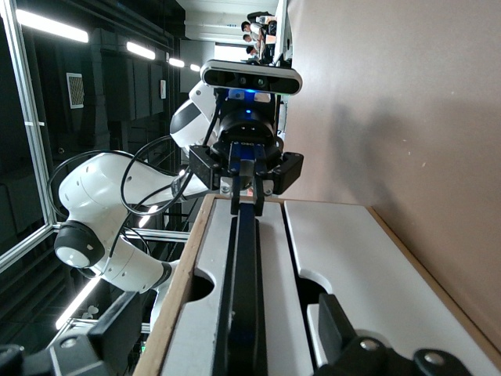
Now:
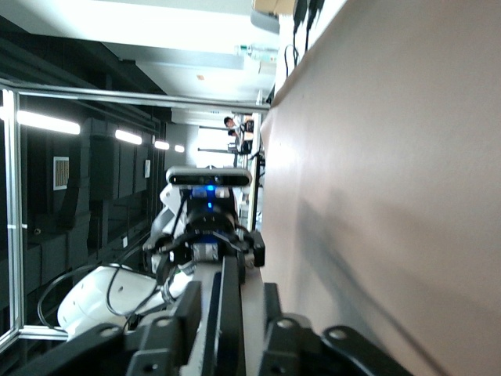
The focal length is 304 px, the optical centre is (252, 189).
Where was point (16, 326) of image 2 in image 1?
[50, 221]
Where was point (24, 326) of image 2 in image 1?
[57, 222]
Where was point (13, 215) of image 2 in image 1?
[28, 112]
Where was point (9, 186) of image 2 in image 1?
[19, 80]
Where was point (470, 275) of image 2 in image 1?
out of view
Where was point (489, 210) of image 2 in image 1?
out of view
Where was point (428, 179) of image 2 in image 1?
out of view
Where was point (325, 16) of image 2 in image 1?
out of view
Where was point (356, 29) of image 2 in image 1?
out of view
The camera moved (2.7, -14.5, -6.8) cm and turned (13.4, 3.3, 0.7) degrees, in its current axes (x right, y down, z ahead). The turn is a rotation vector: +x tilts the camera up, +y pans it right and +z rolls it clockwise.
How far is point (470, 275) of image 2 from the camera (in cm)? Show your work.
In image 1: out of view, so can't triangulate
Estimated depth ≈ 17.7 cm
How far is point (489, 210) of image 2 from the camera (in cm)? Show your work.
In image 1: out of view, so can't triangulate
Estimated depth ≈ 16.7 cm
